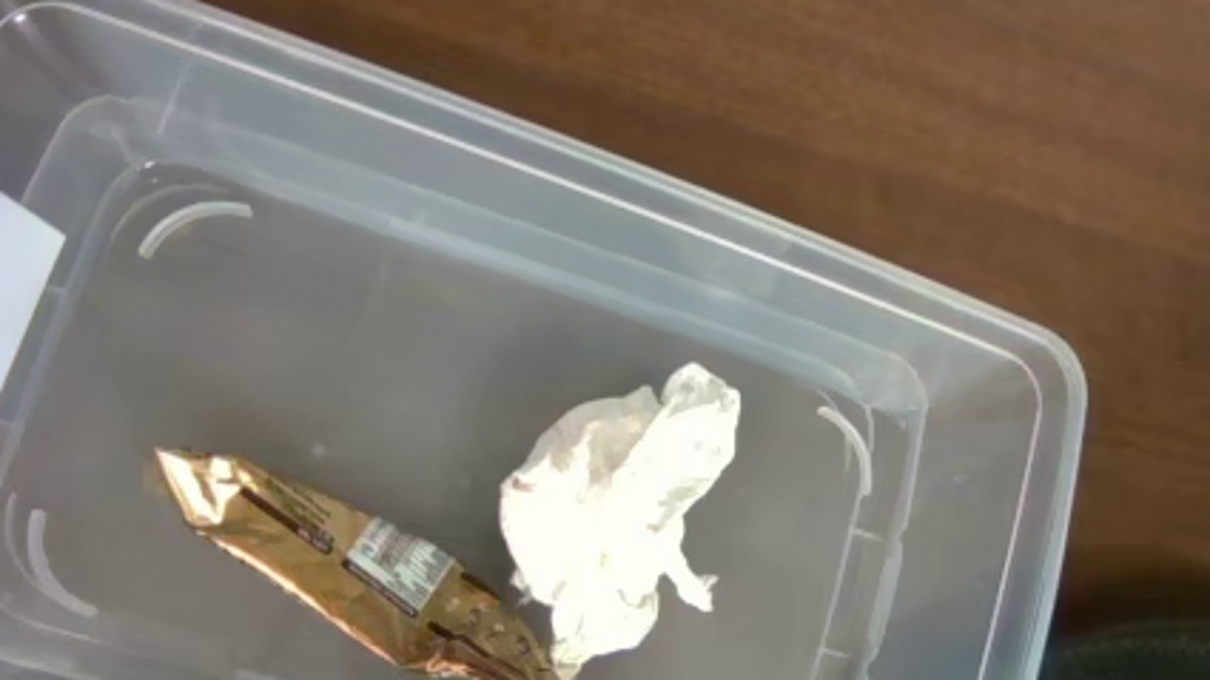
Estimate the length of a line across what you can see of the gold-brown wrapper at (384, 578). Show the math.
Actual size ~ 3.7 cm
Opposite edges: (348, 633), (413, 536)
Size in pixels = sqrt((413 - 348)**2 + (633 - 536)**2) = 117 px
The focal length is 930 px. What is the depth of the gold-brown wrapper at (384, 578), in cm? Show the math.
Distance from the camera = focal length * actual size / size in pixels = 930 * 3.7 / 117 = 29.4 cm
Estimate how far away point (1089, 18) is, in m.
0.412
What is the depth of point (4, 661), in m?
0.290
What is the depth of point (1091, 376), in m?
0.396
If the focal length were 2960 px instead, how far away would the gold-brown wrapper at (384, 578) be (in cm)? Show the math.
Distance from the camera = focal length * actual size / size in pixels = 2960 * 3.7 / 117 = 93.6 cm
